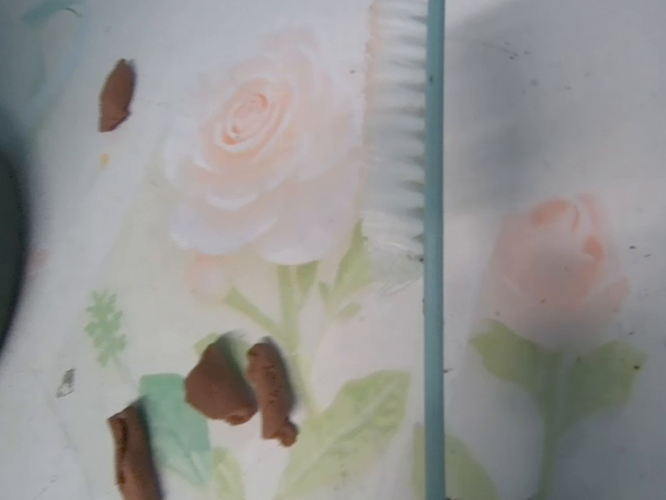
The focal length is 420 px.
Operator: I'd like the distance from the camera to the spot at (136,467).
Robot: approx. 181 millimeters
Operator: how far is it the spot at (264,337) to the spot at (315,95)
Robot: approx. 101 millimeters
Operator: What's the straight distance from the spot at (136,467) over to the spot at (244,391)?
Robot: approx. 53 millimeters
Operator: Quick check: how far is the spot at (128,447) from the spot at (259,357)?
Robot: approx. 65 millimeters
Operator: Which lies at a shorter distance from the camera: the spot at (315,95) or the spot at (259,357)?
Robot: the spot at (259,357)
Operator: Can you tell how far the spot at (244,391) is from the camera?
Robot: approx. 169 millimeters
